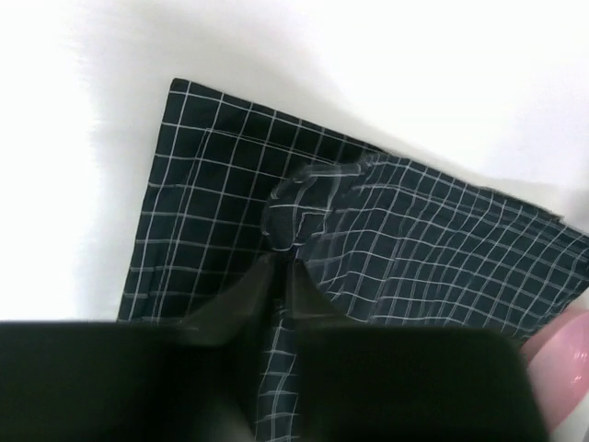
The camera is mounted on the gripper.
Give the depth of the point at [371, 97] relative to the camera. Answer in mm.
231 mm

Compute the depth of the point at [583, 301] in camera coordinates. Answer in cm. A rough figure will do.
47 cm

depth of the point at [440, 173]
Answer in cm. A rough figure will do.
28 cm

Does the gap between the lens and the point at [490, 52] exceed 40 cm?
no

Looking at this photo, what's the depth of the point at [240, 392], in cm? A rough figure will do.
8 cm

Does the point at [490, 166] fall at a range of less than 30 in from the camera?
yes

